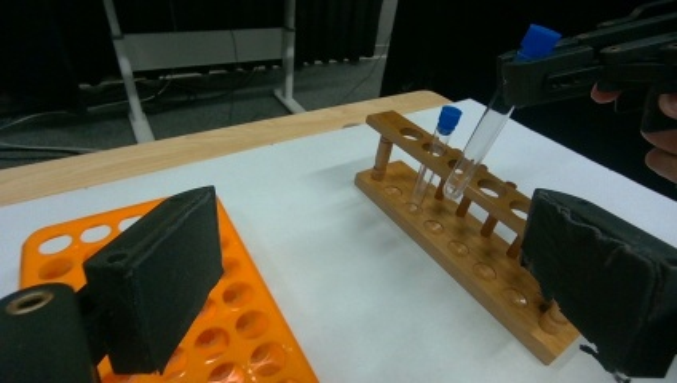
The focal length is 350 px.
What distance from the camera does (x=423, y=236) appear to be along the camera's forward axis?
1.047 ft

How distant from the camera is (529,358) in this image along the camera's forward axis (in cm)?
25.2

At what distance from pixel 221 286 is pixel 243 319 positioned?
2.7 cm

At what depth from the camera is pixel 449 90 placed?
4.566 feet

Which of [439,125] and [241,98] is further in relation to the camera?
[241,98]

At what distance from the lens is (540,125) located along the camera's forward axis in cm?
103.8

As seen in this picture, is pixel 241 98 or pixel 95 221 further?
pixel 241 98

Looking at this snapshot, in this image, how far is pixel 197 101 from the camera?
1.858 metres

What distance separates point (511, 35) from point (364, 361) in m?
1.208

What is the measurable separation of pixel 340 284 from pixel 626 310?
0.766 ft

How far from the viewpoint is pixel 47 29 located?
1.207m

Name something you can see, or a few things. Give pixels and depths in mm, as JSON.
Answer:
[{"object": "wooden rack", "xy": [470, 257], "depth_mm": 303}]

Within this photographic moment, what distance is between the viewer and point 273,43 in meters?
1.747

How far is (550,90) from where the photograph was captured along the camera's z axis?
7.07 inches

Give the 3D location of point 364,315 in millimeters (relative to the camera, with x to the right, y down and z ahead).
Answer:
(20, 94, 264)

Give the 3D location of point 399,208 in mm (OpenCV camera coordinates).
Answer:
(61, 16, 345)

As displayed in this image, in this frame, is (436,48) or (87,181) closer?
(87,181)

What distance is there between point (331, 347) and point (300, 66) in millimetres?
2417
